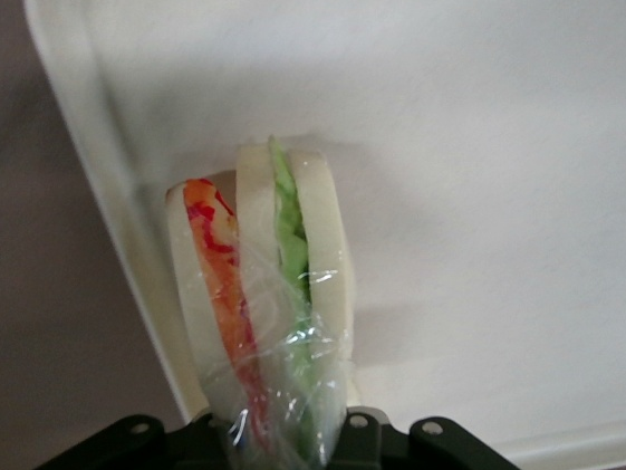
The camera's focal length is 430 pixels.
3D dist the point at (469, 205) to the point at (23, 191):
0.163 m
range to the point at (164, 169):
0.153 m
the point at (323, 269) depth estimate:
0.126 m
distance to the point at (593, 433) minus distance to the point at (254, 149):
0.076 m
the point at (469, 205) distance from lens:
0.166 m
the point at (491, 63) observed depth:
0.146 m
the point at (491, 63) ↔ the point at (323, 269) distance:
0.092 m
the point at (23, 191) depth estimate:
0.157 m
